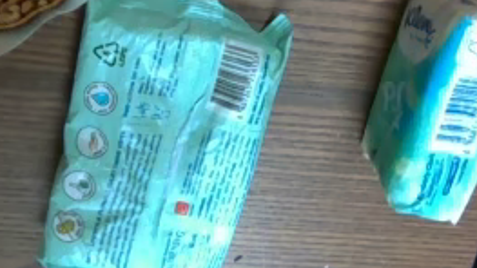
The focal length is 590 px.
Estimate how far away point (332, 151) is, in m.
0.254
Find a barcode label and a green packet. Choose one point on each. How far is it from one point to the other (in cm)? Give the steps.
Barcode label: pixel (240, 66), depth ~ 21.8 cm
Green packet: pixel (180, 69), depth ~ 21.7 cm
Gap in the image plane ~ 2.2 cm
Depth gap = 21.8 - 21.7 = 0.1 cm
Straight-line distance = sqrt(gap in the image plane**2 + depth gap**2) = sqrt(2.2**2 + 0.1**2) = 2.2 cm
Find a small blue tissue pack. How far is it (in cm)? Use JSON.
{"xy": [461, 49], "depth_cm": 18.7}
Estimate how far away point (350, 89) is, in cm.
24.5
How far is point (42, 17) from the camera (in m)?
0.188
